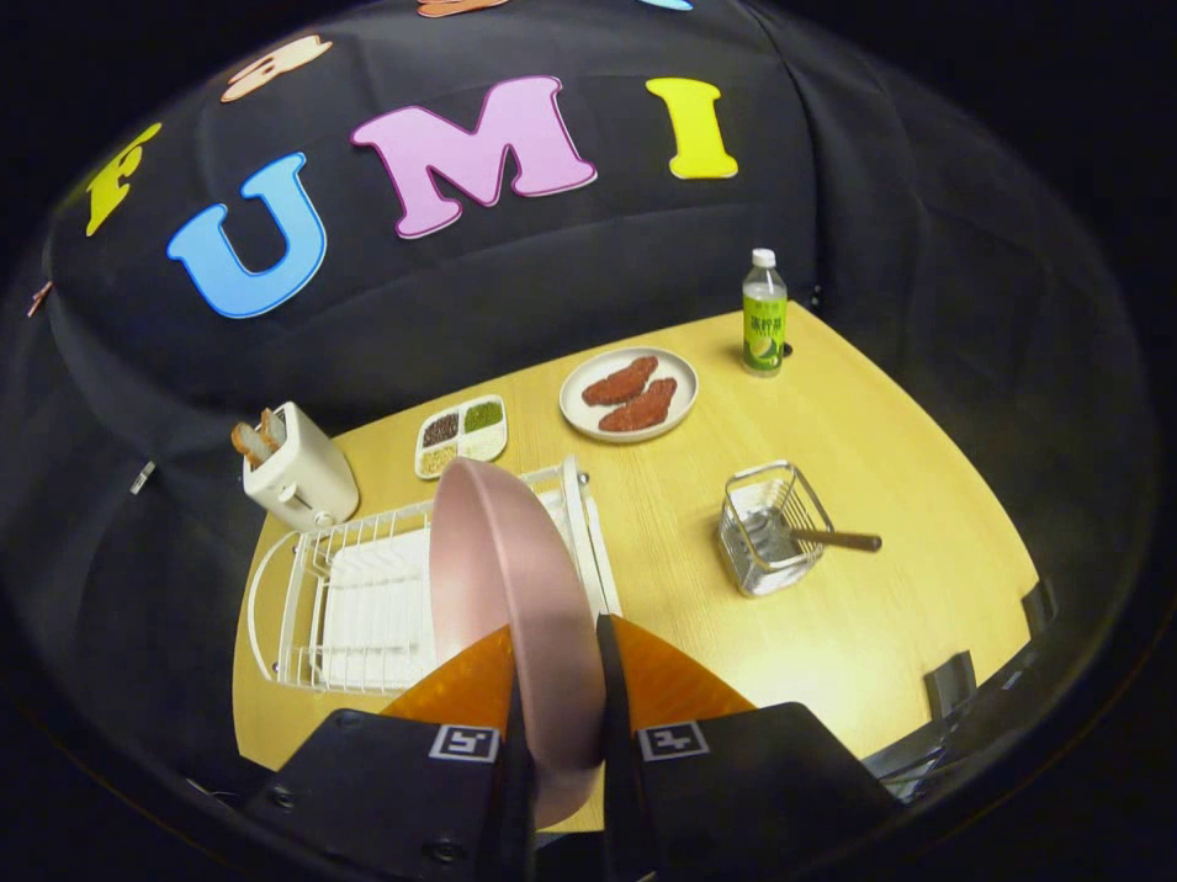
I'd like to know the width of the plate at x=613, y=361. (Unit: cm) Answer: 19.9
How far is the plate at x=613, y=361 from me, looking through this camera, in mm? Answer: 617
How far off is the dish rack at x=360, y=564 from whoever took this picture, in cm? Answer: 46.9
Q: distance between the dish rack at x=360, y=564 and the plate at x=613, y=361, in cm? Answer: 50.6
